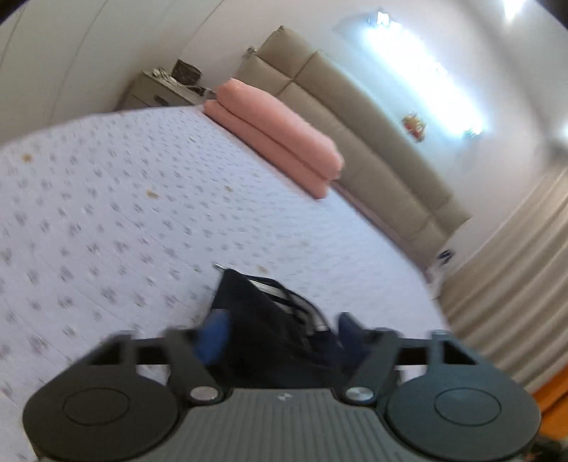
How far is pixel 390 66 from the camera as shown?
4.290 feet

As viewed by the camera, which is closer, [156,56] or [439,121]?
[156,56]

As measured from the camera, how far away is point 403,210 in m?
1.570

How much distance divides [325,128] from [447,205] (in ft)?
3.190

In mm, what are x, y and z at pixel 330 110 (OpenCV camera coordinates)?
(268, -791, 1364)

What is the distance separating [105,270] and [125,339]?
8.38 inches

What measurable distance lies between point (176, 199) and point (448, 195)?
1.713 metres

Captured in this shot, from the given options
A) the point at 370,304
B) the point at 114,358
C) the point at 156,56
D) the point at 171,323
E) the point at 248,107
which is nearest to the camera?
the point at 114,358

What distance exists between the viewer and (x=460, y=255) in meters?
1.847

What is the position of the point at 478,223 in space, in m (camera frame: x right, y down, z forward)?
(1.535, -0.200, 1.686)

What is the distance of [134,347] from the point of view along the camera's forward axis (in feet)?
0.251

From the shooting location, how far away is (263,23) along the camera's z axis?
122.7 centimetres

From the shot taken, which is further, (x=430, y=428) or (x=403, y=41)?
(x=403, y=41)

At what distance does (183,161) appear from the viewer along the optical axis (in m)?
0.520

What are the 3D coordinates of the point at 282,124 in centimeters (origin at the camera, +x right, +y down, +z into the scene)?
(-0.6, -45.9, 90.9)

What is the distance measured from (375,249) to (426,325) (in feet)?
1.346

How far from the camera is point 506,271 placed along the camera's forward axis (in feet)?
4.646

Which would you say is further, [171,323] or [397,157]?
[397,157]

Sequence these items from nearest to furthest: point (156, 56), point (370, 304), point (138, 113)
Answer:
point (138, 113) < point (370, 304) < point (156, 56)

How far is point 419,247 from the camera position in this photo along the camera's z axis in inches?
66.05

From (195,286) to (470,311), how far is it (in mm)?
1974

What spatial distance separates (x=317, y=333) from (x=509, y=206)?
221.8cm

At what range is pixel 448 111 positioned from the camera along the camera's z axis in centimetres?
137.3
